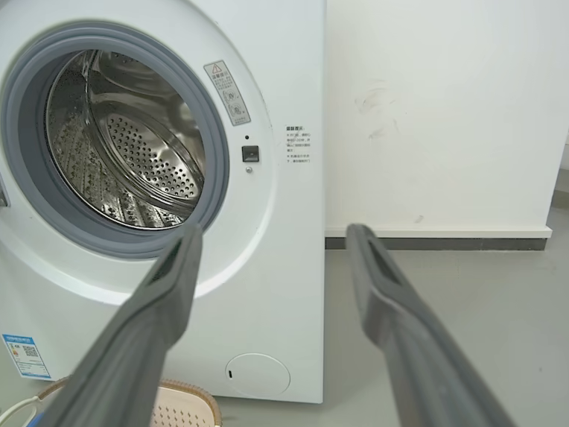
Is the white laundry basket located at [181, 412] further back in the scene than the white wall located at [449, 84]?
no
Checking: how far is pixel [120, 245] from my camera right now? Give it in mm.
About 573 millimetres.
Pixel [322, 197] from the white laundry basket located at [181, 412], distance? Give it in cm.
Looks like 40.0 centimetres.
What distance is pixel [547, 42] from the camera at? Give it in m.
Pixel [547, 42] sits about 0.888 metres away.
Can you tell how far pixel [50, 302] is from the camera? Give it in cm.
It's about 61.2 centimetres away.
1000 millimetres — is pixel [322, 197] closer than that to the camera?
yes
